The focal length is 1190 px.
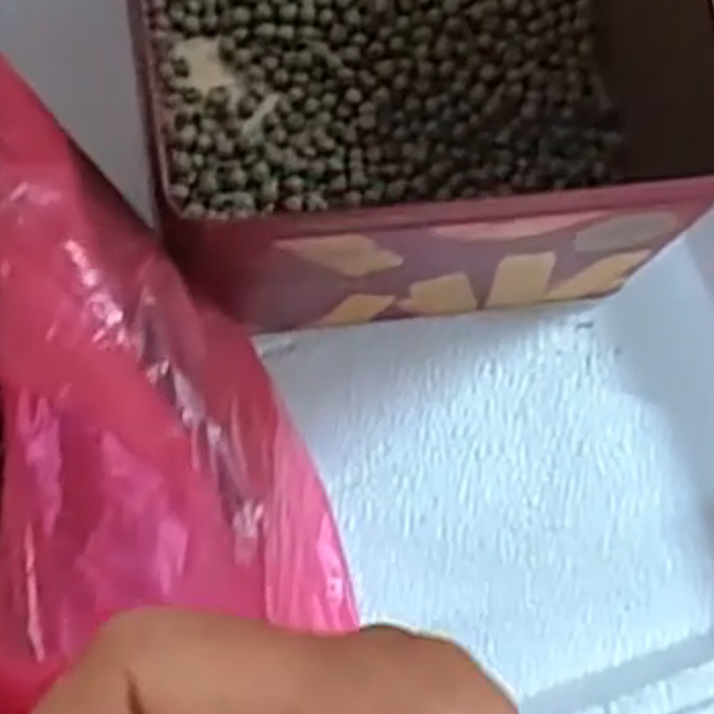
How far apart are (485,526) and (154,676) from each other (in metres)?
0.32

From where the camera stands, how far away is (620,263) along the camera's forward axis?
45.1 centimetres

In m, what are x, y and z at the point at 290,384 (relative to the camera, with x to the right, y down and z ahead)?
(-0.027, 0.011, 0.469)

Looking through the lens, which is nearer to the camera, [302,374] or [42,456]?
[42,456]

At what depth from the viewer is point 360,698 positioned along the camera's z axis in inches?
5.98

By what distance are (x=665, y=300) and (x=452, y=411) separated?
9.8cm

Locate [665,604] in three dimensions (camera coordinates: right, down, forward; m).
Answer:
(0.119, 0.096, 0.466)

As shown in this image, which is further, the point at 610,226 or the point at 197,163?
the point at 197,163

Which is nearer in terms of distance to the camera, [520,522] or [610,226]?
[610,226]

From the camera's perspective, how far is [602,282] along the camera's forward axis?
46.3cm

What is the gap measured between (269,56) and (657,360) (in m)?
0.20

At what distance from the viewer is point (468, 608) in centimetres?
45.6

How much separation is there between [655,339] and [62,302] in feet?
0.90

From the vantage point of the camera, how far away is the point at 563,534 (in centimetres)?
46.8

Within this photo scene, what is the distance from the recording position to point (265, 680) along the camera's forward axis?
153mm

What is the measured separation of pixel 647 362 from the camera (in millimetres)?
486

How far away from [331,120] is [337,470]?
0.14 metres

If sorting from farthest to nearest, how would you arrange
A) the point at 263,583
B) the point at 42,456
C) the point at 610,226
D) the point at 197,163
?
the point at 197,163 → the point at 610,226 → the point at 263,583 → the point at 42,456

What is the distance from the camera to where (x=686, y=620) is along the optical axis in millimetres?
464

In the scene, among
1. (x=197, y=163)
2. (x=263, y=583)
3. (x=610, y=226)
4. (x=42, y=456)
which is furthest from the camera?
(x=197, y=163)

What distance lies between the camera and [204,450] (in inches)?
12.66

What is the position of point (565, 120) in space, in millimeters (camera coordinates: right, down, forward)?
(80, -92, 474)

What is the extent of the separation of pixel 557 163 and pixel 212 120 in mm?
136
